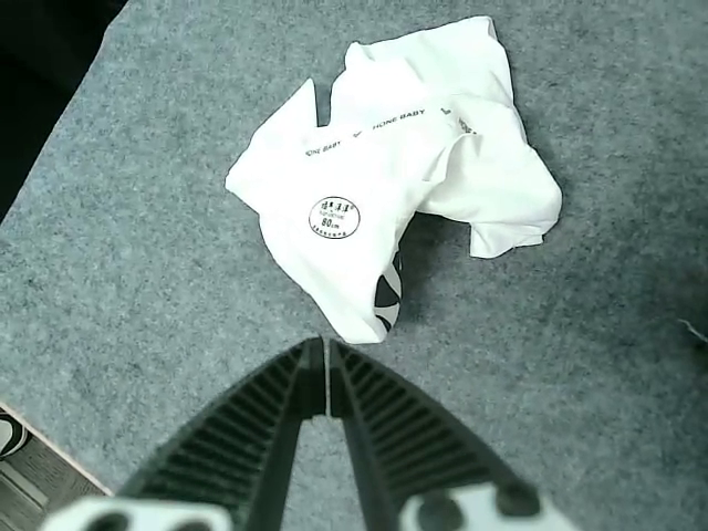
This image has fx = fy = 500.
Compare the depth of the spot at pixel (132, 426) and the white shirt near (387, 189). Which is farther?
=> spot at pixel (132, 426)
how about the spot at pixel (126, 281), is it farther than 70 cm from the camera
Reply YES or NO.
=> NO
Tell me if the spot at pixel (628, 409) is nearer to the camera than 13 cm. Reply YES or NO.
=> NO
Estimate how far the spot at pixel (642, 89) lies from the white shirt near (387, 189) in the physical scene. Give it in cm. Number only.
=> 17.4
